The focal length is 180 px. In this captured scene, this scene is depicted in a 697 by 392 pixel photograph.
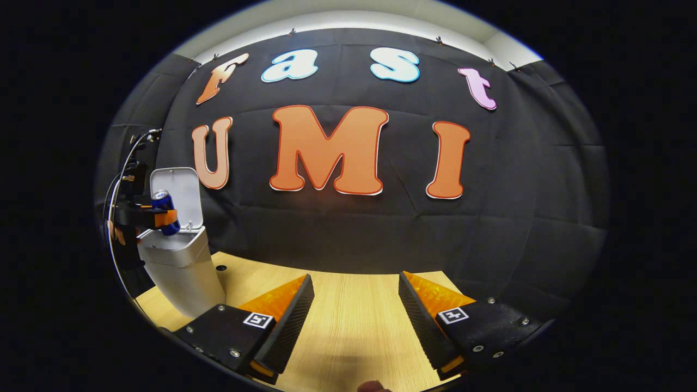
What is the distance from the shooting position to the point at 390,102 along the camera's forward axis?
44.4cm

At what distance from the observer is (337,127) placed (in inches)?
17.93

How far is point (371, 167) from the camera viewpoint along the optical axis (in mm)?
484

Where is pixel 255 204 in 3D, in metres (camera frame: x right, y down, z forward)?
(-0.320, 0.015, 0.534)

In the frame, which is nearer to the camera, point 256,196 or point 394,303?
point 394,303

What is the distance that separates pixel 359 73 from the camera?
0.431 m

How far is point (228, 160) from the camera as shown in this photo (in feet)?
1.591

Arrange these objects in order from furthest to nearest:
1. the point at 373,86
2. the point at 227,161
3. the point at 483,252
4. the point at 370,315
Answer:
the point at 483,252 > the point at 227,161 > the point at 373,86 > the point at 370,315

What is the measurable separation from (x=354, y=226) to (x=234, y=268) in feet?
1.746

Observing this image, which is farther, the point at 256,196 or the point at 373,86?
the point at 256,196

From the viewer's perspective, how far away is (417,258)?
0.591 m

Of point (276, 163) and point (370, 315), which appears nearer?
point (370, 315)

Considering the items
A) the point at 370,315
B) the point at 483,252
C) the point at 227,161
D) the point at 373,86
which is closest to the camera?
the point at 370,315

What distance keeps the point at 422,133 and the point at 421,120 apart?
5.0cm

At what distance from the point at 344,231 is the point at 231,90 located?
78.4 centimetres

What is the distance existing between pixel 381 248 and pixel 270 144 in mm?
533

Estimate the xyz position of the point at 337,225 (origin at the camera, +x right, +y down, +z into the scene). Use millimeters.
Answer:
(-37, 89, 548)

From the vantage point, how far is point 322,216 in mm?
539

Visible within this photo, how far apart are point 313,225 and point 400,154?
36.4 centimetres

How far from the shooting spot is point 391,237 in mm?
560

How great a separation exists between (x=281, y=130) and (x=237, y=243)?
1.754 ft

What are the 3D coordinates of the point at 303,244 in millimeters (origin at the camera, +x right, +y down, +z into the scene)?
(-162, 174, 582)

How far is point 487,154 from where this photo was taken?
471 millimetres
